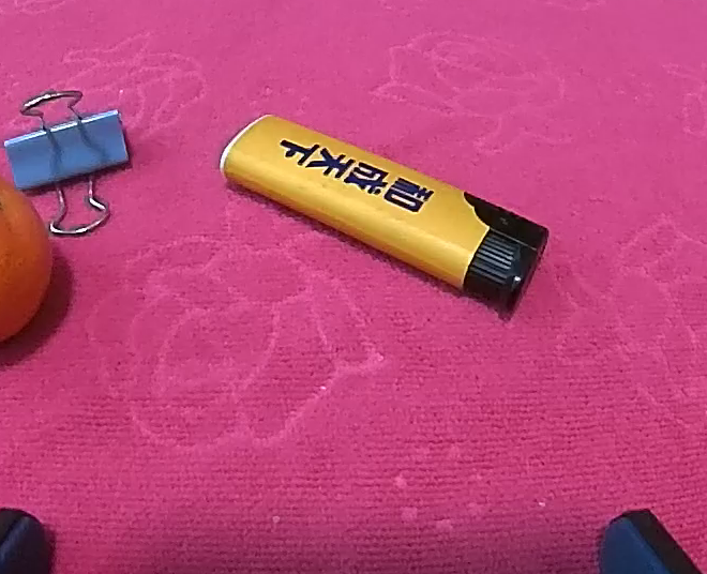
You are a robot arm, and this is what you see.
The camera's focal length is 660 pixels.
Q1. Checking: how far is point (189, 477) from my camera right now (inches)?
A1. ~4.6in

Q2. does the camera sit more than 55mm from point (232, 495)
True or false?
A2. True

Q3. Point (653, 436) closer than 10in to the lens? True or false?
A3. True

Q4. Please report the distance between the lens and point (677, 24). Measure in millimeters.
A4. ~246mm

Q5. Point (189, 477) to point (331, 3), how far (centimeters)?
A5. ~18.6cm

